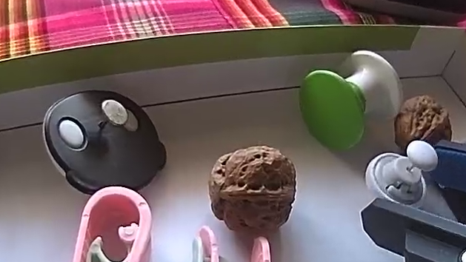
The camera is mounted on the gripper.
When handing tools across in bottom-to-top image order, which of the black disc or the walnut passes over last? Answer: the black disc
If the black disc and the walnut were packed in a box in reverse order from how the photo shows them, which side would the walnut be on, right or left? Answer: left
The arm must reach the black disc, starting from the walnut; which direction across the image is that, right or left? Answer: left
